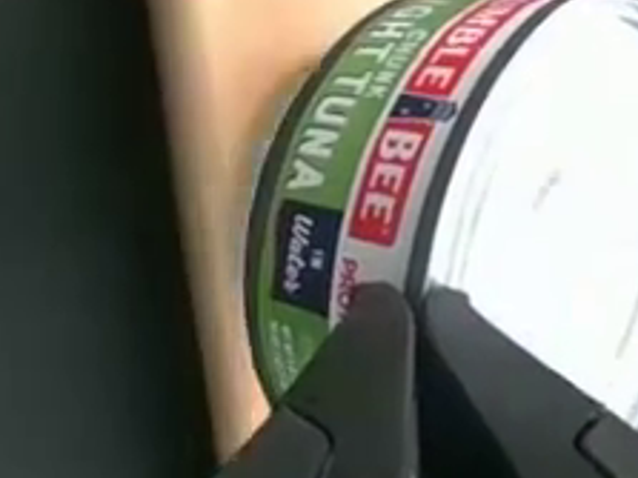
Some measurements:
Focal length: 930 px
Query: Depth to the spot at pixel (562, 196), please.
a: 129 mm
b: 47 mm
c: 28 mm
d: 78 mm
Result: a
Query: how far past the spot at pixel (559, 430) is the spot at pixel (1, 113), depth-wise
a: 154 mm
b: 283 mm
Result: a
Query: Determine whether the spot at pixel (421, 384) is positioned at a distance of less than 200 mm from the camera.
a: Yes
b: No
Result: a
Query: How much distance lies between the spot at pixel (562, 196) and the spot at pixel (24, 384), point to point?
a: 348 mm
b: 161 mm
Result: b
